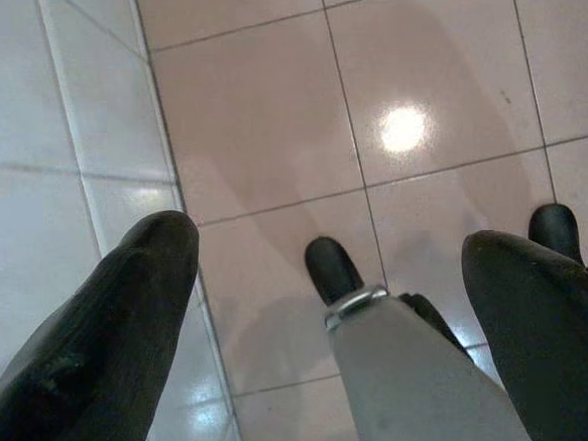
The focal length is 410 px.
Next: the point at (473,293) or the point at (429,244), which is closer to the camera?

point at (473,293)

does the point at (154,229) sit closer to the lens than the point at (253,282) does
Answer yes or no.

yes

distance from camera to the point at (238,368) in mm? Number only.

681

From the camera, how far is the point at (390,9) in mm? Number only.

627

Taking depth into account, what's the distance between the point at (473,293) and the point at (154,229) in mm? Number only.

74

